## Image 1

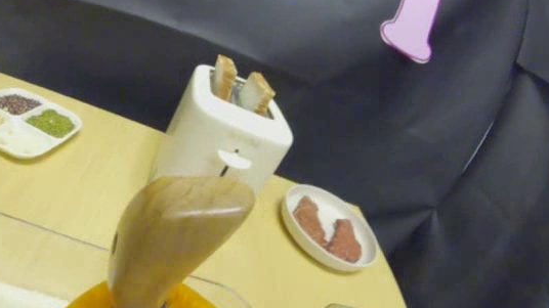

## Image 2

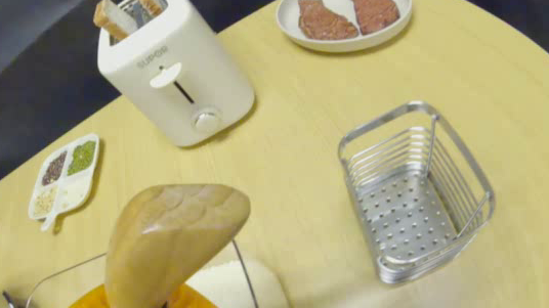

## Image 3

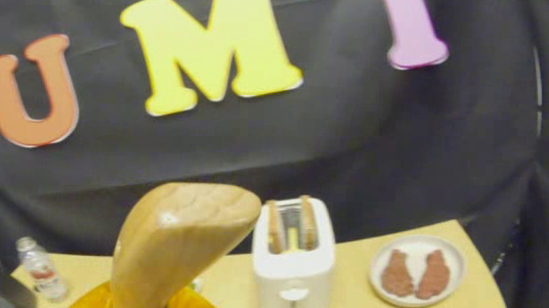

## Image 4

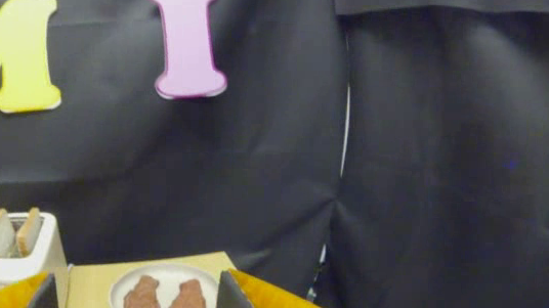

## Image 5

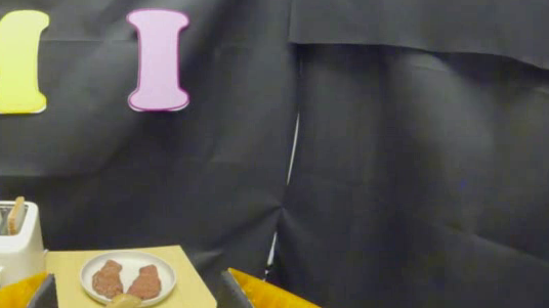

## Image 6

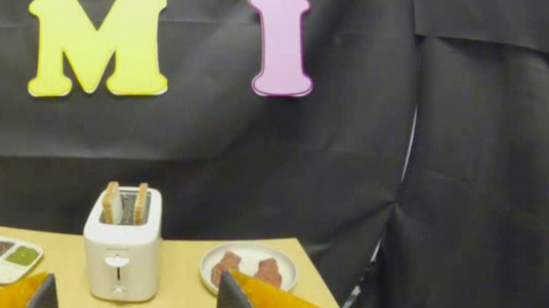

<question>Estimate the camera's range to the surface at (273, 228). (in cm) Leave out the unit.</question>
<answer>102.7</answer>
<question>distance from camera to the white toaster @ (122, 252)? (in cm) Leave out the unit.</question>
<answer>47.5</answer>
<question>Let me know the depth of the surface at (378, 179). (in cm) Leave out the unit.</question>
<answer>108.6</answer>
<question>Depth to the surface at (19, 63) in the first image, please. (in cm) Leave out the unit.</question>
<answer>54.9</answer>
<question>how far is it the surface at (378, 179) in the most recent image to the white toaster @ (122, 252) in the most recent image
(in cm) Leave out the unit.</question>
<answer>85.9</answer>
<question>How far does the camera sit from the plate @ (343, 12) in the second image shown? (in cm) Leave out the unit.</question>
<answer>46.4</answer>
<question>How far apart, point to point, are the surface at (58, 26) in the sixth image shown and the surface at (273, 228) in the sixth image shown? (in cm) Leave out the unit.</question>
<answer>92.1</answer>
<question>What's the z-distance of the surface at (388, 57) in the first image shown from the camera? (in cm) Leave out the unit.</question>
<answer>80.7</answer>
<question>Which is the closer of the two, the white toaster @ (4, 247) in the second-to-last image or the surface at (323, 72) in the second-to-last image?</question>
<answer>white toaster @ (4, 247) in the second-to-last image</answer>
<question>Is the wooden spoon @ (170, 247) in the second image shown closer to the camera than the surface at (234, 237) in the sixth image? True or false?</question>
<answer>true</answer>
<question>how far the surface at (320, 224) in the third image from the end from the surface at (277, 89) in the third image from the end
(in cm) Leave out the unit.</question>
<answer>49.4</answer>
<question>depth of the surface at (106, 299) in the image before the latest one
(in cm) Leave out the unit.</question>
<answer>51.5</answer>
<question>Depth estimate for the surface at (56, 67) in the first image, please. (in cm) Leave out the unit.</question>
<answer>58.6</answer>
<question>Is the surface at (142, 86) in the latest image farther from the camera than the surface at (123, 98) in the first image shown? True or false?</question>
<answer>true</answer>
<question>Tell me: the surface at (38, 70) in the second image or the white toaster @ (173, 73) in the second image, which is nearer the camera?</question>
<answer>white toaster @ (173, 73) in the second image</answer>
